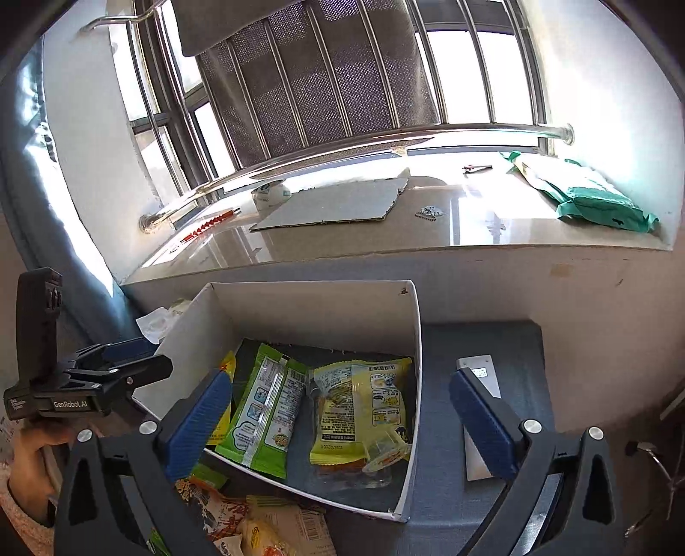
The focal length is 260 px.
depth from camera for the surface at 212,238
[cm] Digits only.
Answer:
54
Now determine: the surface at 388,143 or the surface at 481,474, which is farther from the camera?
Answer:
surface at 388,143
quick check: the surface at 255,318 or the surface at 392,504 closer to cam?
Answer:
surface at 392,504
Can you tell how far the surface at 151,175 is from the camera (cm)? Digits only.
Answer:
64
i need the depth for the surface at 148,218
[cm] Digits only.
Answer:
64
